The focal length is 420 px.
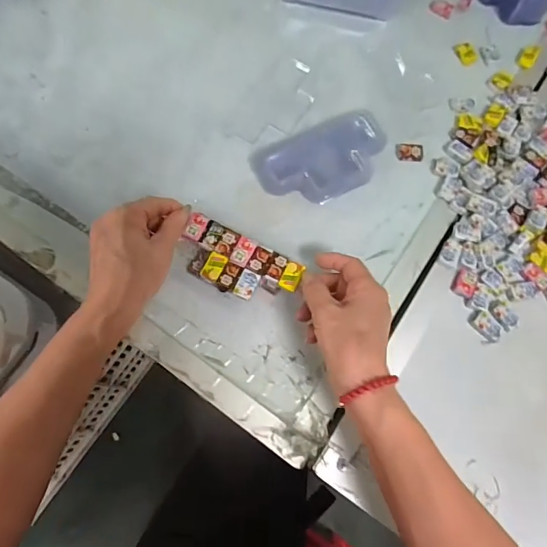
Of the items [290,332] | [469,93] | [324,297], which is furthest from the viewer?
[469,93]

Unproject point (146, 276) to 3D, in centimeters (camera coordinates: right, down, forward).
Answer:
(-9.9, 0.2, 32.5)

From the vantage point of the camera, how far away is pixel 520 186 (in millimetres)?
436

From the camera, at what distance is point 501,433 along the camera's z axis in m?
0.369

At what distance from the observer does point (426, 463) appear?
0.885 ft

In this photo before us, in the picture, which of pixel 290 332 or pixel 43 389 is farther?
pixel 290 332

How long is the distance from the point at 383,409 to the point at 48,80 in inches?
19.64

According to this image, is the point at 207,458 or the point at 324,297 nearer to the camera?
the point at 324,297

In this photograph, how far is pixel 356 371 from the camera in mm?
290

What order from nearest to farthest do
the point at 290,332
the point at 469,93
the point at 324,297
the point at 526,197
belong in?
the point at 324,297, the point at 290,332, the point at 526,197, the point at 469,93

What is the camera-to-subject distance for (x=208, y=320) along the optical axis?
1.262ft

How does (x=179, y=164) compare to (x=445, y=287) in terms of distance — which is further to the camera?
(x=179, y=164)

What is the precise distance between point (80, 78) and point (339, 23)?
0.317m

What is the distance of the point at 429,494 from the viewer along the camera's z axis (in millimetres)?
259

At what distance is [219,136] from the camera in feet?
1.503

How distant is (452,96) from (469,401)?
34.2 cm

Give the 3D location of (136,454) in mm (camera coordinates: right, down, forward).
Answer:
(-366, 483, 1111)

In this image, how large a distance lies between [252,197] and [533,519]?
0.386 metres

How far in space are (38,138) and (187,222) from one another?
21.5cm

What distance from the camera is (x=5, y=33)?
0.492 meters

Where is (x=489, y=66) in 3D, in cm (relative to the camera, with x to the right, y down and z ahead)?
(26.2, -25.2, 50.5)

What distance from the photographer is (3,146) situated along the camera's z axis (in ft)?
1.458

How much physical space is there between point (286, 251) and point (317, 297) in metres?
0.089
